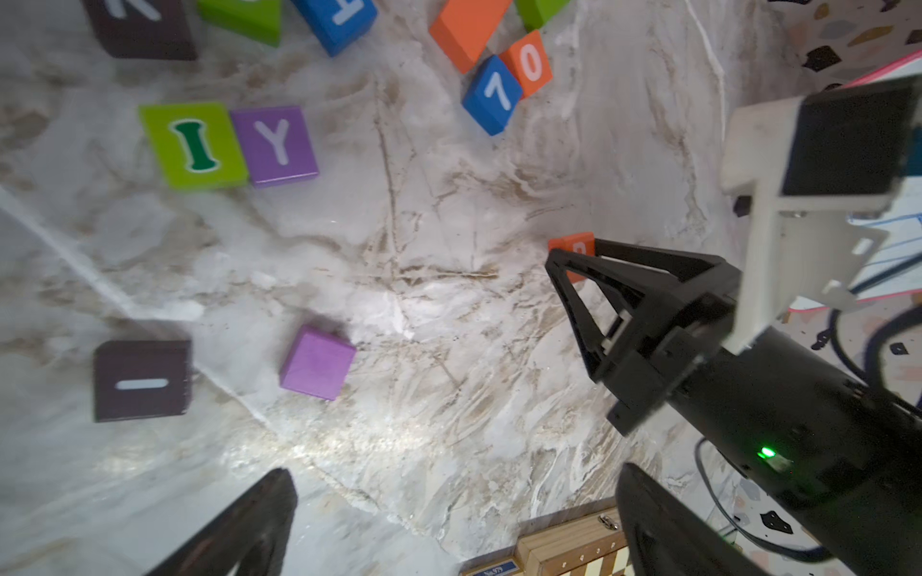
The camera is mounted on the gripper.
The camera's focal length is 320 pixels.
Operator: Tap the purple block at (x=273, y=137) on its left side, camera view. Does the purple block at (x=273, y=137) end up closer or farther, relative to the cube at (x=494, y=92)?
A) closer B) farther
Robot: A
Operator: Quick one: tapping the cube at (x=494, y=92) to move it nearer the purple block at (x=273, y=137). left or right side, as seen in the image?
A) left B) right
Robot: B
